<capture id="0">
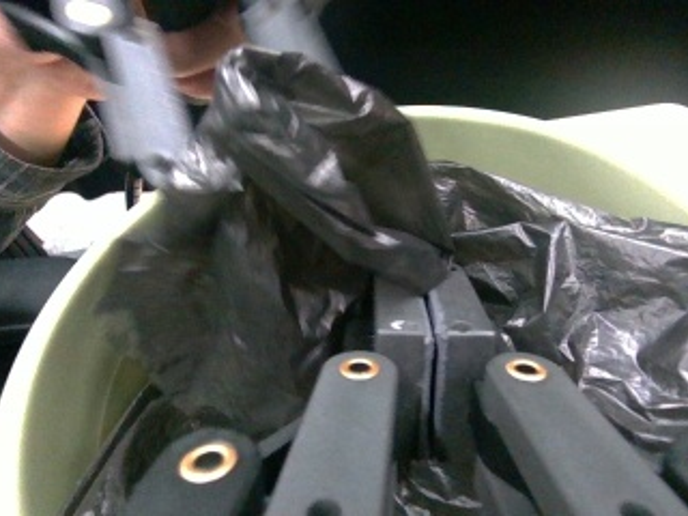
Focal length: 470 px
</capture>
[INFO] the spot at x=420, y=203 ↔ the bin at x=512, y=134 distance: 4.7 in.
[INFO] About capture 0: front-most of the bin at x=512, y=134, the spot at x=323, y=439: The spot at x=323, y=439.
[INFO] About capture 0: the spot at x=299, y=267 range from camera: 4.3 in.
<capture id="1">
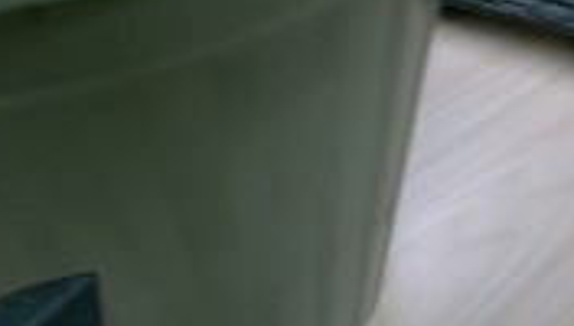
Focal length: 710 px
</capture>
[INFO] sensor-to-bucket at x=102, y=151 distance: 5.1 in.
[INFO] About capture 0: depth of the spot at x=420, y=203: 3.7 in.
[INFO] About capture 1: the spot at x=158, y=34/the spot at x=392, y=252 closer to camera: The spot at x=158, y=34.
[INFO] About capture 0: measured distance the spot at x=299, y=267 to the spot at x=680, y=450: 3.0 in.
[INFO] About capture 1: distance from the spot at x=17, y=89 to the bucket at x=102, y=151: 0.7 in.
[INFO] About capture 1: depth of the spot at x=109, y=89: 4.7 in.
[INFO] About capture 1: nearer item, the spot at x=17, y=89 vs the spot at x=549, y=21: The spot at x=17, y=89.
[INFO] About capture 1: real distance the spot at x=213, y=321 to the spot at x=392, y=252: 4.7 in.
